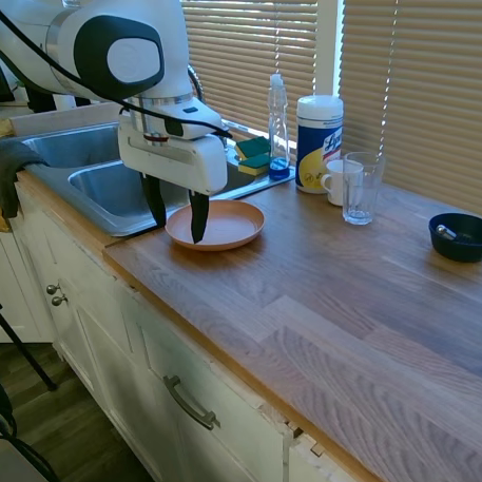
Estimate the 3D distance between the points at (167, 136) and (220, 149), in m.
0.08
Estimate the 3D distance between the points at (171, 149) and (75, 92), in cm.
14.0
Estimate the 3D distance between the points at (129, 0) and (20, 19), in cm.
12.2
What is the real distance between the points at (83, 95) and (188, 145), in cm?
13.0
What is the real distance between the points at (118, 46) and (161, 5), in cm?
9.2
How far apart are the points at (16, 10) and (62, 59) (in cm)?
9.1
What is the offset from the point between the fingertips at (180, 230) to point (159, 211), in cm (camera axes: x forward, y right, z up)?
0.2, -3.5, 3.1
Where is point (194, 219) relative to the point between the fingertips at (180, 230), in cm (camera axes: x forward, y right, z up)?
-5.3, 3.4, 1.3
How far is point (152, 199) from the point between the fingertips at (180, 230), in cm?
6.6
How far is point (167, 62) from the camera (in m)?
0.50
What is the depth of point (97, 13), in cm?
42.9
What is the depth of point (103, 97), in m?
0.46
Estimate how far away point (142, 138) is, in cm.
61.1
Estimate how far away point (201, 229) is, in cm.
64.9
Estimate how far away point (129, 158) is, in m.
0.65
